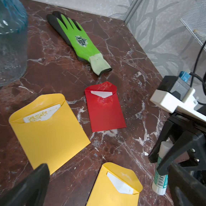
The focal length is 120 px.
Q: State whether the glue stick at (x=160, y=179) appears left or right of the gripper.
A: right
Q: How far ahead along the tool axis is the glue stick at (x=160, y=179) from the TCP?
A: roughly 6.4 centimetres
